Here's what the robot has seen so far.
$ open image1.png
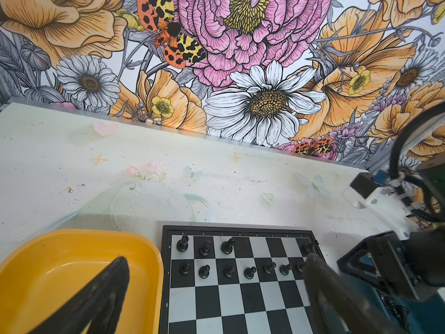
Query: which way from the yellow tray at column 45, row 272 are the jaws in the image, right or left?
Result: Right
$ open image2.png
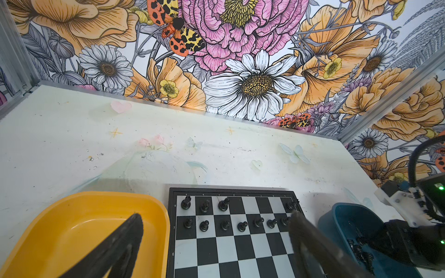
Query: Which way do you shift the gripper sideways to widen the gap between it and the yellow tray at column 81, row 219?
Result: Right
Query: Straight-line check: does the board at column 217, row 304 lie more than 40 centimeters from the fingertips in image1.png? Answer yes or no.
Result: No
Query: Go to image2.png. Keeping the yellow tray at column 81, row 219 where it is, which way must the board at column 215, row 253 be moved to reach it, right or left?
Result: Left
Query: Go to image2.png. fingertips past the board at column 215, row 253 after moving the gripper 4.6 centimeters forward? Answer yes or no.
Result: No
